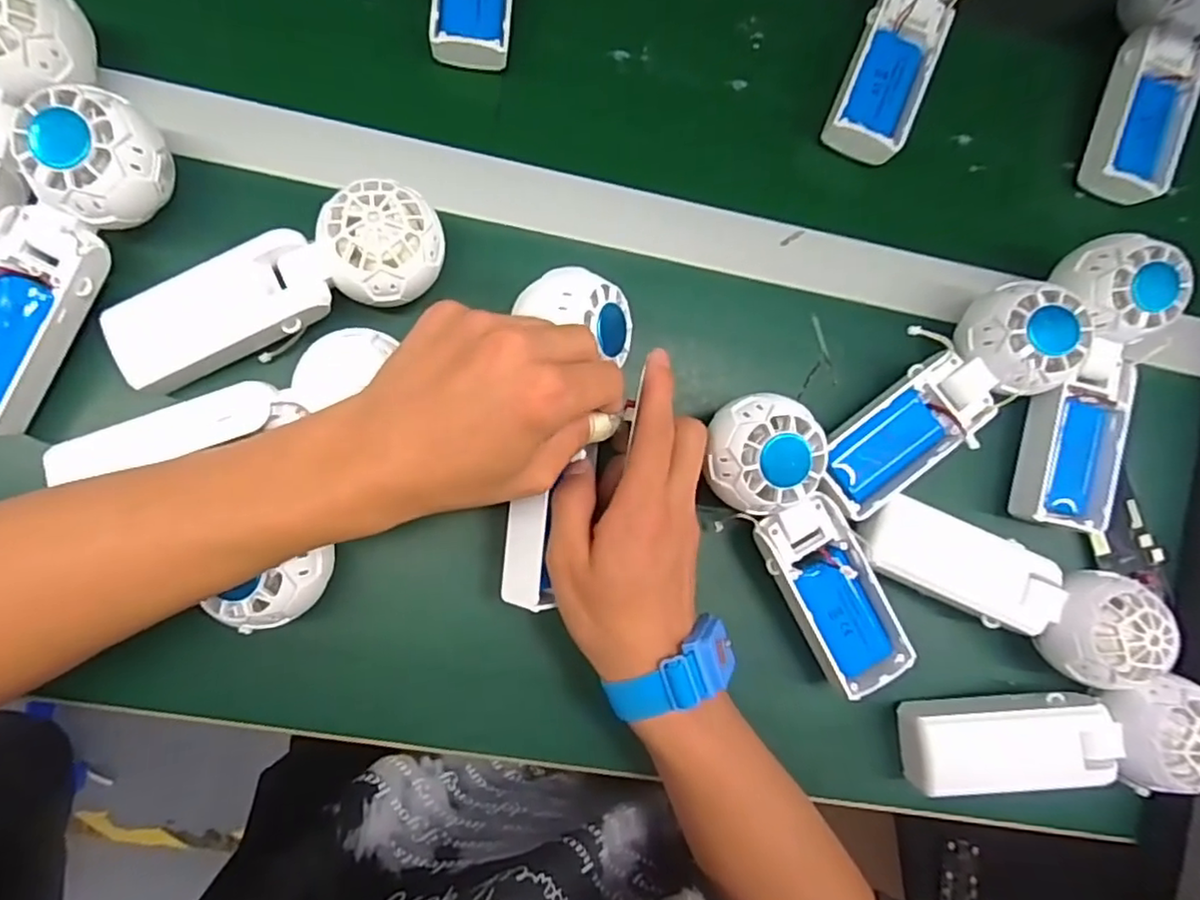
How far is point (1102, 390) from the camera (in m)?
0.361
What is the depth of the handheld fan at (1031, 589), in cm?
35.6
